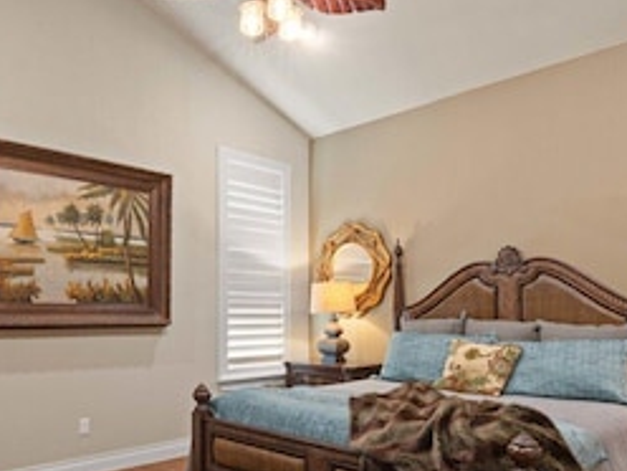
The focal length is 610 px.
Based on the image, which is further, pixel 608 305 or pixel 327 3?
pixel 608 305

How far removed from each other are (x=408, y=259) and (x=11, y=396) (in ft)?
10.3

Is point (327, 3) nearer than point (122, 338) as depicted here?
Yes

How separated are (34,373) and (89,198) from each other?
123 cm

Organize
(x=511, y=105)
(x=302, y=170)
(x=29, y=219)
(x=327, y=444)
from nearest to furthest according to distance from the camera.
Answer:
(x=327, y=444), (x=29, y=219), (x=511, y=105), (x=302, y=170)

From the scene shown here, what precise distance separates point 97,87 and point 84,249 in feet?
3.74

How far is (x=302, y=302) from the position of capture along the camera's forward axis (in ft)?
18.8

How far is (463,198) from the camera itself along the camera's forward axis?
482 cm

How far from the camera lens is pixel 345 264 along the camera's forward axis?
549 cm

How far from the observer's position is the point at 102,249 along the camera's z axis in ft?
13.6

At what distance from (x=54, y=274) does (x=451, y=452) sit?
2.79m

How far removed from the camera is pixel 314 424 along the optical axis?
276 cm

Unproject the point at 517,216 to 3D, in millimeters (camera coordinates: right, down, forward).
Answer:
(1387, -87, 4517)

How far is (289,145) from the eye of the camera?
18.8 feet

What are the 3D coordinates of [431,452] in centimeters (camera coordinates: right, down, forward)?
(44, 86, 236)

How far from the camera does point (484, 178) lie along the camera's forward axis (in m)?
4.72

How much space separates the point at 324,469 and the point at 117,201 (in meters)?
2.50

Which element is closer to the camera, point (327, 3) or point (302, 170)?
point (327, 3)

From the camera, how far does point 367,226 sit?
5380 mm

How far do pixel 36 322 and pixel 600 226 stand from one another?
12.0 ft

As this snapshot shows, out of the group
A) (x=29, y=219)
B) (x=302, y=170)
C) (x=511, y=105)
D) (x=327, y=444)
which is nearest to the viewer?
(x=327, y=444)

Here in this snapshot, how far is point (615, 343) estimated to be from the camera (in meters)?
3.55

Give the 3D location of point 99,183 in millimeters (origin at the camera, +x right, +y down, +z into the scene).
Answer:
(-1499, -329, 4165)
